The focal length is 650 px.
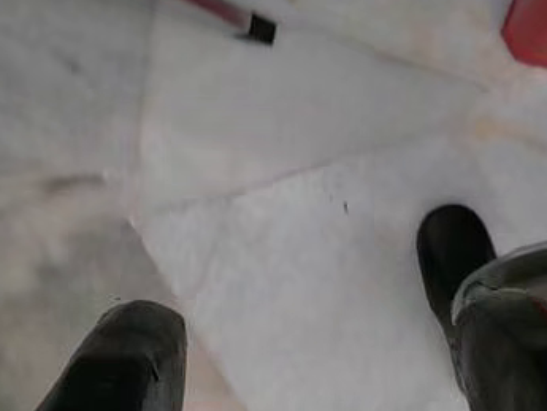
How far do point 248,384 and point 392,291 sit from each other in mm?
173

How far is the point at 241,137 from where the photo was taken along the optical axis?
0.642 meters

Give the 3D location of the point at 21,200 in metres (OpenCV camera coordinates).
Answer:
(-0.262, -0.004, 0.673)

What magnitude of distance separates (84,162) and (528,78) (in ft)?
1.445

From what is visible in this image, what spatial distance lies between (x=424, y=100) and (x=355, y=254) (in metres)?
0.160

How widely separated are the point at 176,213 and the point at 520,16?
1.195 ft

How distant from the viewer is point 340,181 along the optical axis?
2.064ft

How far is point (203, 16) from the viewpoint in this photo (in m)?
0.651

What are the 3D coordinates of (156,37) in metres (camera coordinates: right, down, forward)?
(-0.116, -0.165, 0.657)

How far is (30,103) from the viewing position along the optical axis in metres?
0.674

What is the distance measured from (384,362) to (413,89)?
26.4 cm

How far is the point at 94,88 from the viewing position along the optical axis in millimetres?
664

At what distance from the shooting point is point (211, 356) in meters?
0.640

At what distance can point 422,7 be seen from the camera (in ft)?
2.053

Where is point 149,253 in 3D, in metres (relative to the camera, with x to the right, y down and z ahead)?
(-0.125, 0.049, 0.651)

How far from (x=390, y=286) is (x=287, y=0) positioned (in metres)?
0.294

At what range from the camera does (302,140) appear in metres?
0.635

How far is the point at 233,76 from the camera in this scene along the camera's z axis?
2.118 feet
